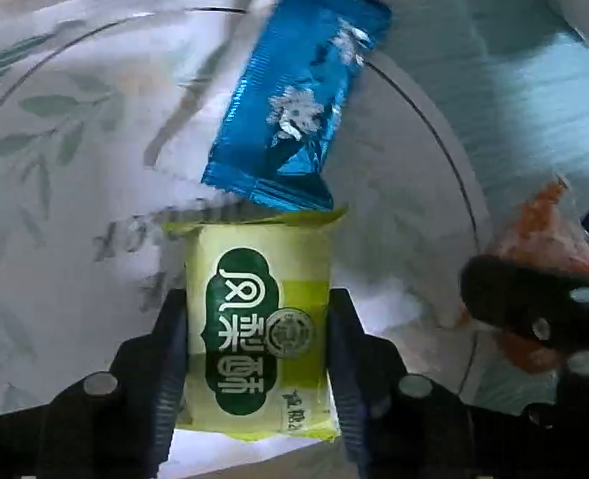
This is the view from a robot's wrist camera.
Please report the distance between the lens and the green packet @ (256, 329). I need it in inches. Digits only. 4.2
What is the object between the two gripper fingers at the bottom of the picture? It is a small wrapped pineapple cake, labelled in Chinese.
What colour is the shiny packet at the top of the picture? Metallic blue
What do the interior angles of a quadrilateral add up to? 360 degrees
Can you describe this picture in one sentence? A black gripper is closing around a small wrapped snack with Chinese writing on it, with another shiny packet lying just above it on a pale surface with a leaf pattern.
